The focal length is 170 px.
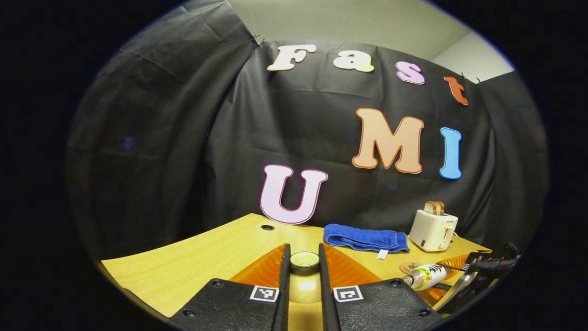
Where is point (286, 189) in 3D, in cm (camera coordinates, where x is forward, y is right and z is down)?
(73.2, -3.7, 12.2)

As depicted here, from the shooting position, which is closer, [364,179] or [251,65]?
[364,179]

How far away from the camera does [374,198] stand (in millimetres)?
620

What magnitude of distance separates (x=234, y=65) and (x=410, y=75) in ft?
3.332

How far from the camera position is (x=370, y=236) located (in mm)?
500

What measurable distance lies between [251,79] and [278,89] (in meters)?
0.190

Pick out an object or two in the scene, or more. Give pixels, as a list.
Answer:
- teacup lid (304, 261)

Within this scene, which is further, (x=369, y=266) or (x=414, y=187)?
(x=414, y=187)

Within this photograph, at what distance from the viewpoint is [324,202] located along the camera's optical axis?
2.208 ft

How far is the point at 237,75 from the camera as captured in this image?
2.528ft

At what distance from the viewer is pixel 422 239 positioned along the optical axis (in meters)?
0.397

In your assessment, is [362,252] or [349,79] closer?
[362,252]

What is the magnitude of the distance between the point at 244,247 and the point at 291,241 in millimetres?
165

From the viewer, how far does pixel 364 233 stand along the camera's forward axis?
52.6cm

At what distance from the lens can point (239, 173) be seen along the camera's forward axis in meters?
0.744

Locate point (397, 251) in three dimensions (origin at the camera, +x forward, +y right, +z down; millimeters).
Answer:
(390, 339, 321)

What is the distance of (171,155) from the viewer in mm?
472

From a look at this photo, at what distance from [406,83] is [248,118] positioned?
89.3 cm
